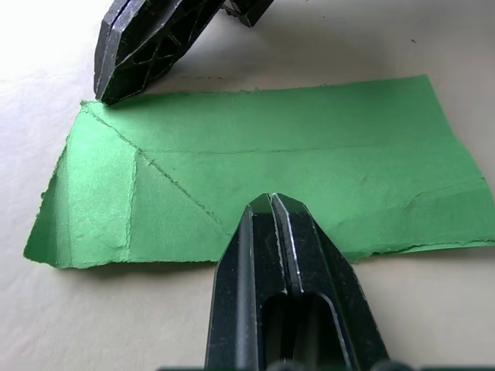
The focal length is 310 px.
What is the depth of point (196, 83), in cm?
13.0
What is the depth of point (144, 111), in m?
0.12
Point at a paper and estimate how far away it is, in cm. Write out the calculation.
Position in the image: (309, 178)
Endpoints: (43, 193), (474, 162)
Size in the image = sqrt((474 - 43)**2 + (193 - 162)**2) = 432 px
Physical size ~ 15.2 cm
Distance = focal length * physical size / size in the image = 310 * 15.2 / 432 = 10.9 cm
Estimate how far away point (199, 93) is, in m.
0.13
